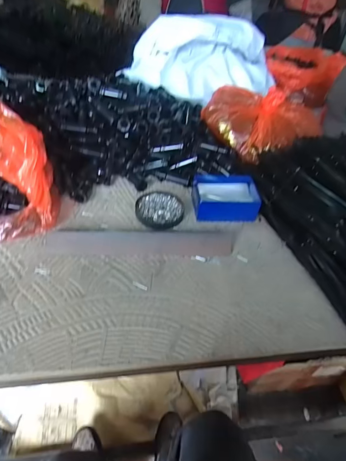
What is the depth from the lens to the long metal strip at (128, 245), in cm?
51.5
